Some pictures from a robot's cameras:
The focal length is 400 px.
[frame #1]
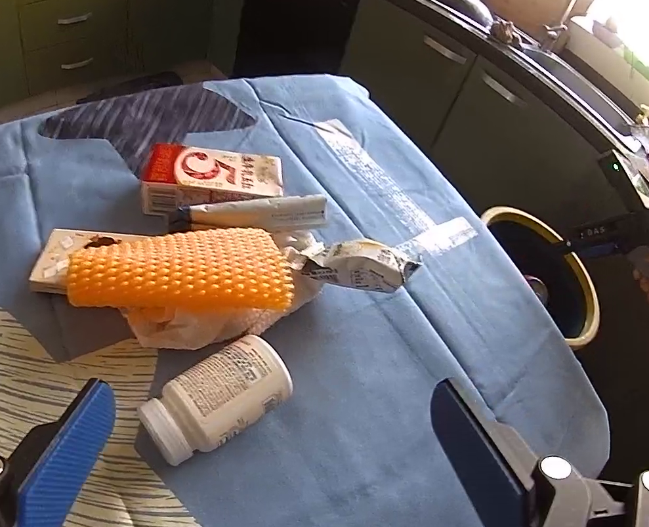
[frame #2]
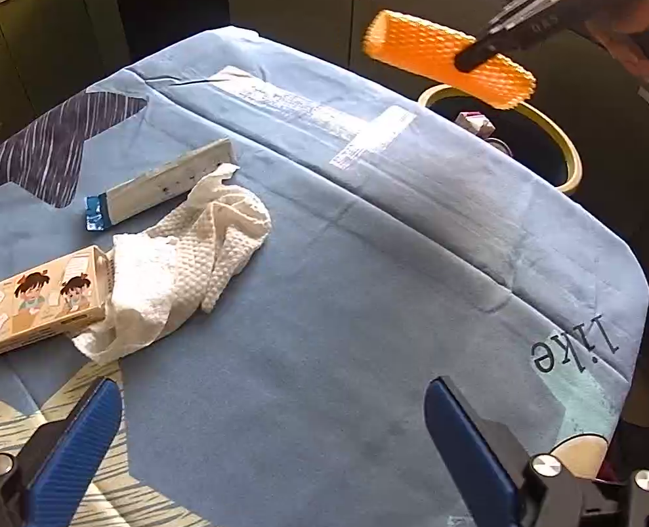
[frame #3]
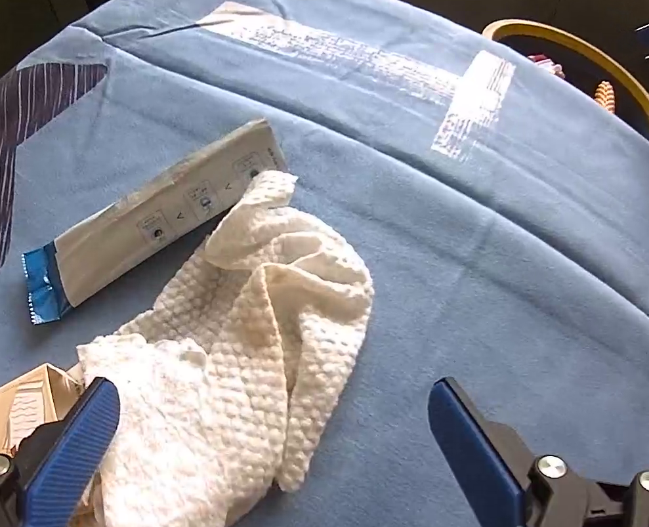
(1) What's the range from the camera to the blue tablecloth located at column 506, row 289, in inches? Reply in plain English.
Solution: Depth: 6.2 inches.
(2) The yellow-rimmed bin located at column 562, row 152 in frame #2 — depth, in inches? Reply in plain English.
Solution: Roughly 18.8 inches from the viewpoint.
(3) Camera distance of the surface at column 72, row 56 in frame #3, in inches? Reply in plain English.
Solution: About 8.2 inches.
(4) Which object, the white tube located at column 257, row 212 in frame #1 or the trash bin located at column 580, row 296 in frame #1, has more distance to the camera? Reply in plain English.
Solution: The trash bin is more distant.
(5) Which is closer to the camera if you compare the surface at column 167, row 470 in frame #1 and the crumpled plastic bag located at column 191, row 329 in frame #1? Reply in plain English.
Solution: The surface at column 167, row 470 in frame #1 is the nearer one.
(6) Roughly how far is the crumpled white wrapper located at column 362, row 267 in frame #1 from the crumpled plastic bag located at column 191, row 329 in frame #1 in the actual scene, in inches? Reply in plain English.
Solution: They're about 4.7 inches apart.
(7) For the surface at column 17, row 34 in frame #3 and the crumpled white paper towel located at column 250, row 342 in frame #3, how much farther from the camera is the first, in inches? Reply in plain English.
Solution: Roughly 36.4 inches farther from the camera.
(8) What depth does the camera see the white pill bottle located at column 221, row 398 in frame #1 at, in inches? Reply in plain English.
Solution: About 8.0 inches.
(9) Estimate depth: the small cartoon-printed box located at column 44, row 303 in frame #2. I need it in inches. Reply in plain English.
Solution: Estimated at 8.5 inches.
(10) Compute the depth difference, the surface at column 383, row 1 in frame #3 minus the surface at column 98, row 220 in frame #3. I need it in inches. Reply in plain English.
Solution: 4.6 inches, approximately.
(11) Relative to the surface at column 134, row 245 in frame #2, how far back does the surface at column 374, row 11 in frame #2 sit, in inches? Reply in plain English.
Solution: About 21.3 inches.
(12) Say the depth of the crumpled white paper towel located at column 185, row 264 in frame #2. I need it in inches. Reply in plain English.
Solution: That's 9.4 inches.
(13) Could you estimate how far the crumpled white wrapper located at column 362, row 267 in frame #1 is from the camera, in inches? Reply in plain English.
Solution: That's 10.8 inches.
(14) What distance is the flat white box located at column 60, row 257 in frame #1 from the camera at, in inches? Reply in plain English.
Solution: Its depth is about 9.8 inches.
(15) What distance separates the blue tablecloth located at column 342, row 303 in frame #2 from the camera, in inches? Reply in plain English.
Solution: Roughly 10.0 inches from the viewpoint.
